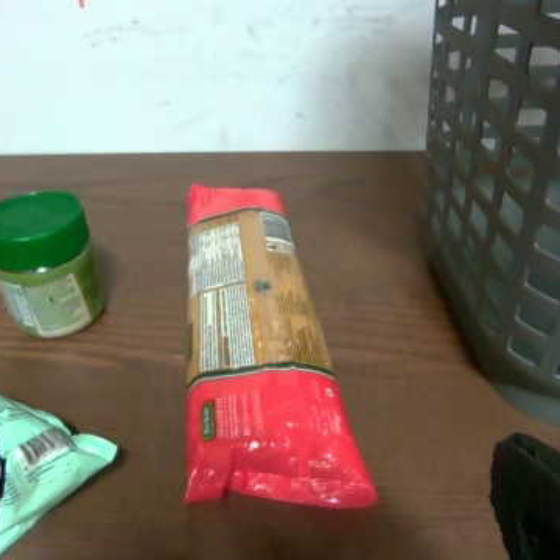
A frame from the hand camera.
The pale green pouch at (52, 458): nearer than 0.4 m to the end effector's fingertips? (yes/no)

Yes

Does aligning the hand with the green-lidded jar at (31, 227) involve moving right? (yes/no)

No

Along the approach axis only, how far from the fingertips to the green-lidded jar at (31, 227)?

~22.7 cm

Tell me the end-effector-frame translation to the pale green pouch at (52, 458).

Left 9.1 cm; down 10.9 cm; forward 10.7 cm

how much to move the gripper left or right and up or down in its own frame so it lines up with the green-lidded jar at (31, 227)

Left 13.3 cm; down 3.7 cm

